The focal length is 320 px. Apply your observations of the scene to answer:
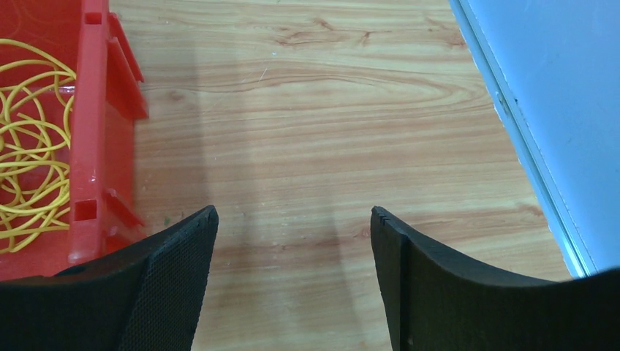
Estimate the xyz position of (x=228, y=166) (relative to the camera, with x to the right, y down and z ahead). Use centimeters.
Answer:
(-5.1, -0.5, 20.6)

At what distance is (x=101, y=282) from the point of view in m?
0.065

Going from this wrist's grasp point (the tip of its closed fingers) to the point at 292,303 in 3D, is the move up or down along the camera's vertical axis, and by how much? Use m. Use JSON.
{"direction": "down", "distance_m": 0.056}

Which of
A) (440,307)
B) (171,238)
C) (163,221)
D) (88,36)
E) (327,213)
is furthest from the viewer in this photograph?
(327,213)

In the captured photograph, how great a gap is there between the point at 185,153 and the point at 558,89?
13.66 inches

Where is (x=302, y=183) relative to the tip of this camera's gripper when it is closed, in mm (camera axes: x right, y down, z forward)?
(3, -13, 62)

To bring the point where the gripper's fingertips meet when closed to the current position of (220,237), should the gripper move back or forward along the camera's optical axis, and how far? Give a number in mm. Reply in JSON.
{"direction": "forward", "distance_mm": 38}

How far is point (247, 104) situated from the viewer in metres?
0.227

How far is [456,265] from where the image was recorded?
79mm

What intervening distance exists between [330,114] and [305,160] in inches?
1.75

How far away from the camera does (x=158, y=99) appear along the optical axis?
0.215 m

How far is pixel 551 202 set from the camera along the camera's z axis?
11.93 inches

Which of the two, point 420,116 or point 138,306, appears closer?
point 138,306

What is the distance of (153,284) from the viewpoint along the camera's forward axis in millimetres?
86

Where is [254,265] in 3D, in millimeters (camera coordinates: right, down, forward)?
(-31, 54, 185)

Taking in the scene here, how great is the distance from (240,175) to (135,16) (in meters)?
0.154

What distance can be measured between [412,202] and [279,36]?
0.550 ft

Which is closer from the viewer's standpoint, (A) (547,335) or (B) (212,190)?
(A) (547,335)

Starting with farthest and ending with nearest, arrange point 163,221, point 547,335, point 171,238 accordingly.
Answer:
point 163,221
point 171,238
point 547,335

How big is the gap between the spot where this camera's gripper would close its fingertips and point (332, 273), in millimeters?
63

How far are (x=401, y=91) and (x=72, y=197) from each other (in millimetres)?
233

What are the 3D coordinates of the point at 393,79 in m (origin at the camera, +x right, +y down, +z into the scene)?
(0.073, -0.079, 0.263)

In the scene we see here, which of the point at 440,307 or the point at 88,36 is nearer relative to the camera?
the point at 440,307

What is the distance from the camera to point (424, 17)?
0.987 feet

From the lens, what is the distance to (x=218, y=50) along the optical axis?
0.240 meters

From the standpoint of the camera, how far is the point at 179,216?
0.188 m

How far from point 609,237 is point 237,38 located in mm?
363
